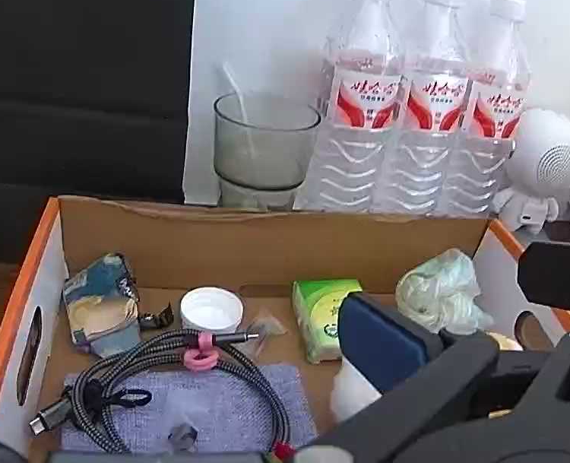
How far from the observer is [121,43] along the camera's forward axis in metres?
0.33

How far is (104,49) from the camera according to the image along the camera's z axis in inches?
12.98

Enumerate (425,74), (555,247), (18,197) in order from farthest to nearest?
(425,74)
(18,197)
(555,247)

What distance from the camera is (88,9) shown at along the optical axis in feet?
1.03

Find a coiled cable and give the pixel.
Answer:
[163, 371]

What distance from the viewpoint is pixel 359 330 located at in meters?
0.14

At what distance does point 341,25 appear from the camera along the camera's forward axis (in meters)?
0.43

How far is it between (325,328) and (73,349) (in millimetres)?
162

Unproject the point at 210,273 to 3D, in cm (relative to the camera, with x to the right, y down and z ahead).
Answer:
(-5.2, 3.0, 40.3)

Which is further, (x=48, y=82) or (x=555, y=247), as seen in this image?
(x=48, y=82)

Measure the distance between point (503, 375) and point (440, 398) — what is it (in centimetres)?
1.9

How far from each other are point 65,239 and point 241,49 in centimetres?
21.5

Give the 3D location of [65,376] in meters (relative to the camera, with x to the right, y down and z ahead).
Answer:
(-0.127, 0.090, 0.315)

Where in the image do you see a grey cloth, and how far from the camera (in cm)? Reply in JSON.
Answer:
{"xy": [223, 409], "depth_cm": 31.3}

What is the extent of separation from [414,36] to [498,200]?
0.19m

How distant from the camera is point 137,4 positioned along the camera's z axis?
31.6 centimetres

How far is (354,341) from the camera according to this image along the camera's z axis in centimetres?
13.7

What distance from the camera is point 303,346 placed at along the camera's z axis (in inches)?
14.97

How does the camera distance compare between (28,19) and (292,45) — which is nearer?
(28,19)
